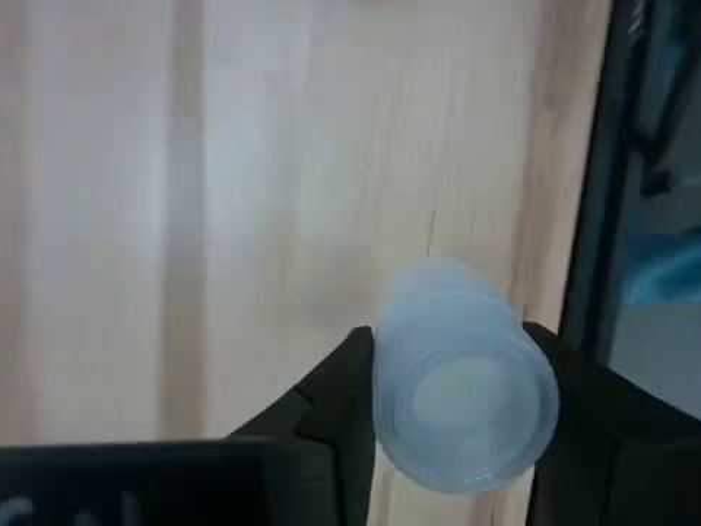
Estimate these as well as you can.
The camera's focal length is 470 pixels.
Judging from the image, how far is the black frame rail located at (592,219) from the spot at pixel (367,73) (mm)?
93
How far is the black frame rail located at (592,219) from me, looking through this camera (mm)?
161
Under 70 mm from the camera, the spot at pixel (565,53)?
No
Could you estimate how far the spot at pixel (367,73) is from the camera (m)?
0.156
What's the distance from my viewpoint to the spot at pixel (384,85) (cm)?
15.7
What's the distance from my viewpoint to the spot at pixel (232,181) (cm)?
16.4
